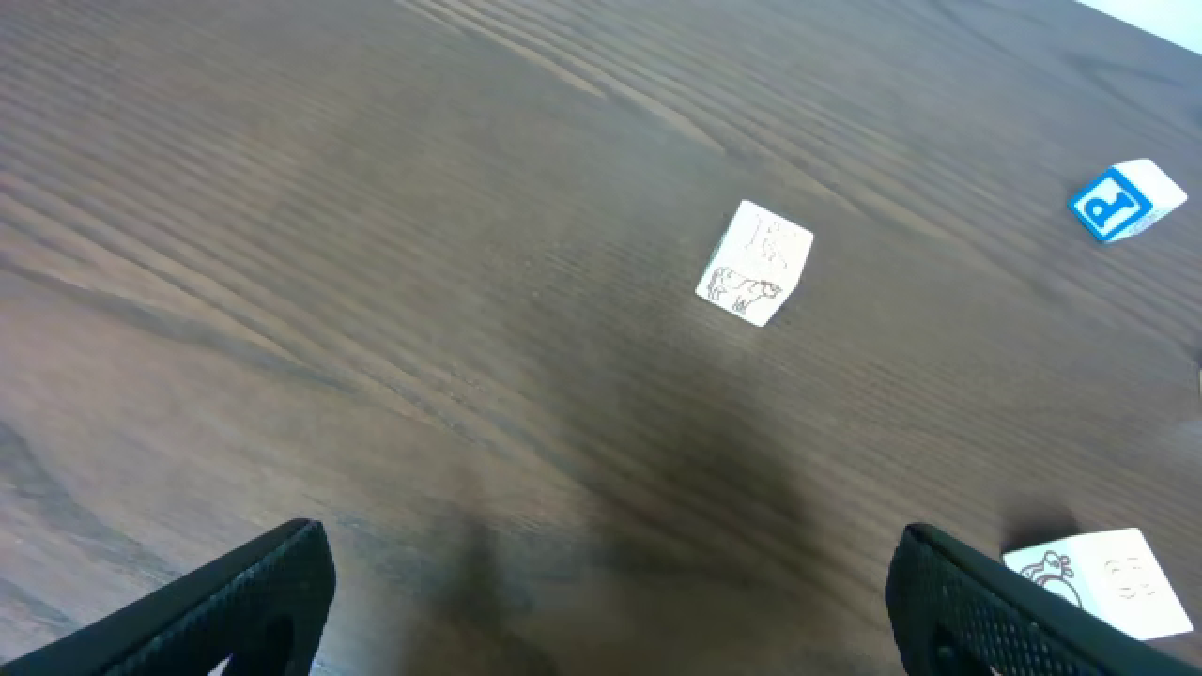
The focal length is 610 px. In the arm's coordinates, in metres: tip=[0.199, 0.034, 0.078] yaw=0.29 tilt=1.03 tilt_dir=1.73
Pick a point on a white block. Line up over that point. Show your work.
White block: pixel (1095, 569)
Going straight down, the gripper lands at: (530, 624)
Error right in the picture ~ 0.169 m
Error up in the picture ~ 0.017 m
Picture right, in the arm's axes = (cos(yaw), sin(yaw)) = (cos(0.29), sin(0.29)) = (0.958, 0.286)
Picture up, in the arm's axes = (-sin(yaw), cos(yaw)) = (-0.286, 0.958)
Move = error right * picture right + error up * picture up = 0.169 * (0.958, 0.286) + 0.017 * (-0.286, 0.958) = (0.157, 0.065) m
New position = tip + move = (0.199, 0.034) + (0.157, 0.065) = (0.356, 0.099) m
Distance to move = sqrt(0.157**2 + 0.065**2) = 0.170 m
Lined up before moving (within 0.02 m)? 0.170 >= 0.02, so no
